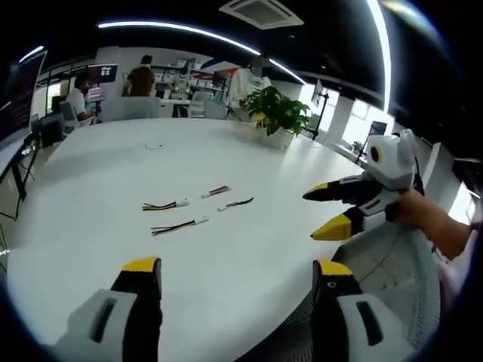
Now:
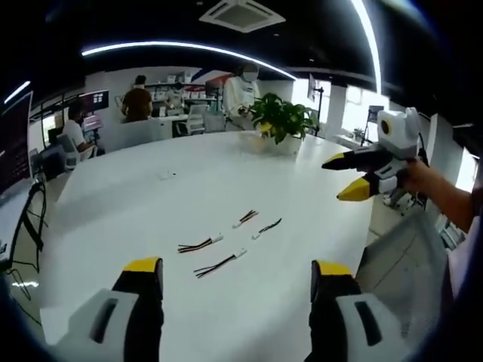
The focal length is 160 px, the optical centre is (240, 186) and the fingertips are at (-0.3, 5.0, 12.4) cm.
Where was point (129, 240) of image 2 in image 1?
[102, 196]
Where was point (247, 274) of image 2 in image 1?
[203, 241]
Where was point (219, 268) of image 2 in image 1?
[176, 229]
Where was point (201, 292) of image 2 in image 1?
[152, 249]
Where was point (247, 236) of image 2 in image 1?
[213, 207]
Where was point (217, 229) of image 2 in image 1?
[185, 195]
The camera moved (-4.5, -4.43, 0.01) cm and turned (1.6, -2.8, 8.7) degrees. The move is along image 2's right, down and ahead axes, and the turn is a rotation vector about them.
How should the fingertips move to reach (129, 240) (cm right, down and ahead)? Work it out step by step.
In image 1: (102, 196)
Lens distortion: too large to triangulate
Depth ≈ 25.6 cm
Right of the camera ≈ -23.0 cm
Down from the camera ≈ 11.2 cm
Offset = (right, down, depth) - fingertips = (-23.0, 11.2, 25.6) - (-0.3, 5.0, 12.4) = (-22.7, 6.2, 13.2) cm
Between the fingers? no
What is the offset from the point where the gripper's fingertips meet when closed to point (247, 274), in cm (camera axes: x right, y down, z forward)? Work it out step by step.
In image 1: (203, 241)
Lens distortion: too large to triangulate
Depth ≈ 23.5 cm
Right of the camera ≈ 1.2 cm
Down from the camera ≈ 14.6 cm
Offset = (right, down, depth) - fingertips = (1.2, 14.6, 23.5) - (-0.3, 5.0, 12.4) = (1.5, 9.6, 11.1) cm
Between the fingers? no
